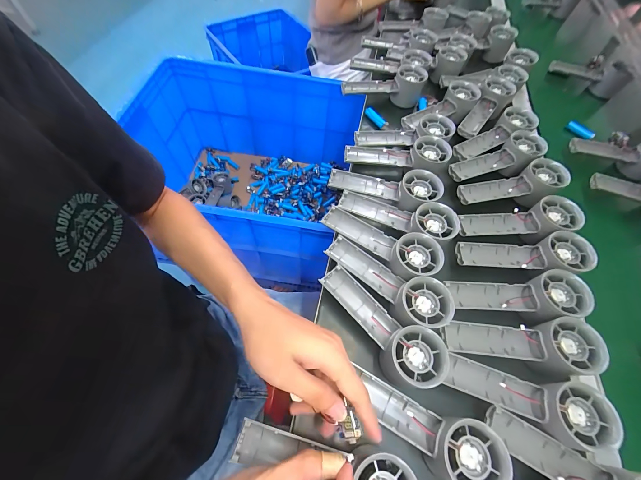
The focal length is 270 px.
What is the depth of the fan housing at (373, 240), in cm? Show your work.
Edges: (321, 221), (444, 259)
Physical size ~ 16.7 cm
Size in pixels = sqrt((444 - 321)**2 + (259 - 221)**2) = 129 px
Depth = focal length * physical size / size in pixels = 270 * 16.7 / 129 = 35.0 cm
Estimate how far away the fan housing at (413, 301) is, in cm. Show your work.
Edges: (325, 252), (454, 310)
Physical size ~ 17.0 cm
Size in pixels = sqrt((454 - 325)**2 + (310 - 252)**2) = 141 px
Depth = focal length * physical size / size in pixels = 270 * 17.0 / 141 = 32.6 cm
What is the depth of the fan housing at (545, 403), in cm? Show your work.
Edges: (450, 365), (623, 434)
Physical size ~ 18.9 cm
Size in pixels = sqrt((623 - 450)**2 + (434 - 365)**2) = 186 px
Depth = focal length * physical size / size in pixels = 270 * 18.9 / 186 = 27.4 cm
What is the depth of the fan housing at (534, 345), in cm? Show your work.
Edges: (448, 350), (606, 344)
Physical size ~ 17.6 cm
Size in pixels = sqrt((606 - 448)**2 + (350 - 344)**2) = 158 px
Depth = focal length * physical size / size in pixels = 270 * 17.6 / 158 = 30.1 cm
